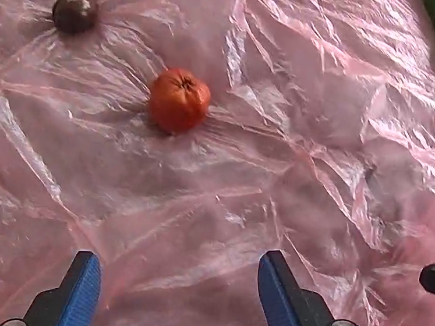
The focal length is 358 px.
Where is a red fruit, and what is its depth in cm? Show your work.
Position in the image: (179, 99)
Edges: (153, 82), (202, 122)
Size in the image = √((202 − 153)² + (122 − 82)²) = 63 px
Physical size ≈ 3.3 cm
Depth = focal length × physical size ÷ size in the image = 358 × 3.3 ÷ 63 = 18.8 cm
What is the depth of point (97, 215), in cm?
18.0
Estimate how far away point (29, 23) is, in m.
0.19
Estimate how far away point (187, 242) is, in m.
0.18
